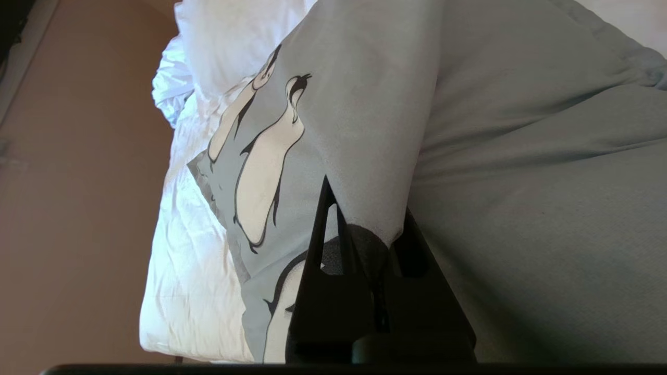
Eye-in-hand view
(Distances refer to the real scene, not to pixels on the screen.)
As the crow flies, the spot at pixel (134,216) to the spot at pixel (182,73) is one hundred four centimetres.
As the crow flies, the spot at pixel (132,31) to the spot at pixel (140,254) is one hundred fifty-two centimetres.
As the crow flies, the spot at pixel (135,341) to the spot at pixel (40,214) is eighty centimetres.
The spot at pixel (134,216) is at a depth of one hundred ninety-seven centimetres.
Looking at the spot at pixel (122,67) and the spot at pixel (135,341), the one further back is the spot at pixel (122,67).
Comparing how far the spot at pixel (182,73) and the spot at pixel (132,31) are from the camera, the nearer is the spot at pixel (182,73).
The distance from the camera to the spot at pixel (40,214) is one hundred sixty-six centimetres.
